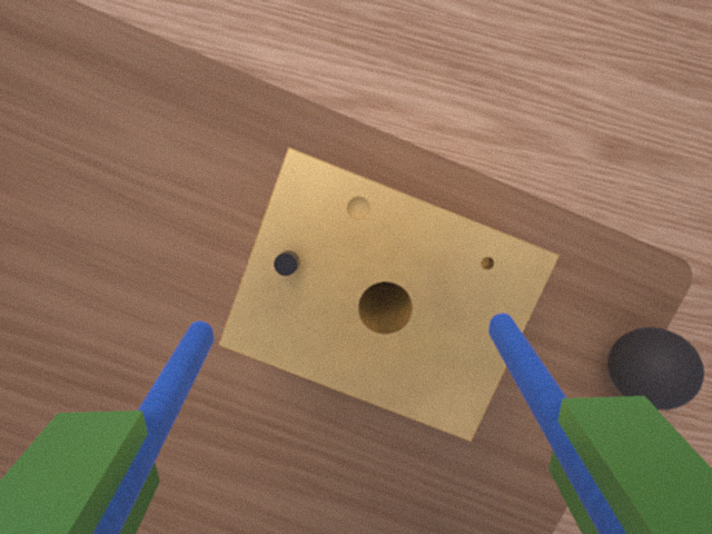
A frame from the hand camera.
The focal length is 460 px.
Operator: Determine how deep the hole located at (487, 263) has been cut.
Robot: About 7 mm.
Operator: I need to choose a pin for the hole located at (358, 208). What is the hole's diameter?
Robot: About 8 mm.
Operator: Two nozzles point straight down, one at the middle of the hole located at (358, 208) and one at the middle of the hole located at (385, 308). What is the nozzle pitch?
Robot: About 38 mm.
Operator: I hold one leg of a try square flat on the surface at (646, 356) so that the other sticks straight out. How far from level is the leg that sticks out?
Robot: About 38°.
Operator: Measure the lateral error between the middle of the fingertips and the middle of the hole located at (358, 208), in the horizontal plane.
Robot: About 36 mm.
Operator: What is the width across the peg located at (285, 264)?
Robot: About 8 mm.
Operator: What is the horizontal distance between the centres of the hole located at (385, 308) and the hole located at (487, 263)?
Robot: About 41 mm.
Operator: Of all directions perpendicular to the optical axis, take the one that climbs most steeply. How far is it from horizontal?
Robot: About 10°.
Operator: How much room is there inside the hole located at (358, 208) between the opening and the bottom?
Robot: About 4 mm.
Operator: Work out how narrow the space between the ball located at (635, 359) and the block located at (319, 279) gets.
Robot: About 69 mm.
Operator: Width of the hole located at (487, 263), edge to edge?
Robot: About 5 mm.
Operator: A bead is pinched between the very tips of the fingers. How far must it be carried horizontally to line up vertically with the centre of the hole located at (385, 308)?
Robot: About 11 mm.
